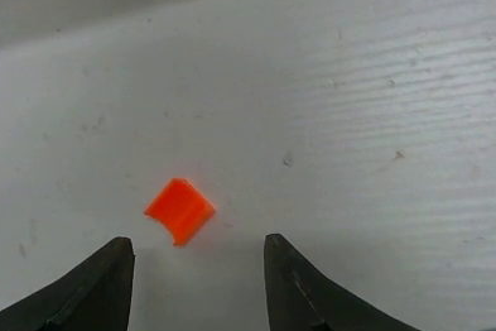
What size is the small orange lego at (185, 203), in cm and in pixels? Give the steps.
True size ≈ 1.6 cm
Edges: (164, 225), (198, 191)
Size in pixels = √((198 - 164)² + (225 - 191)²) = 48 px
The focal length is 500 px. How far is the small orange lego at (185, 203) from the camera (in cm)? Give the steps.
Distance = focal length × true size / size in pixels = 500 × 1.6 / 48 = 16.7 cm
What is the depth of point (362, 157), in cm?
15.1
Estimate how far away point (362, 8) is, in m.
0.152
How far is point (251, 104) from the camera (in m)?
0.162
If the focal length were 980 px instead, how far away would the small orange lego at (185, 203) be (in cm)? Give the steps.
Distance = focal length × true size / size in pixels = 980 × 1.6 / 48 = 32.7 cm
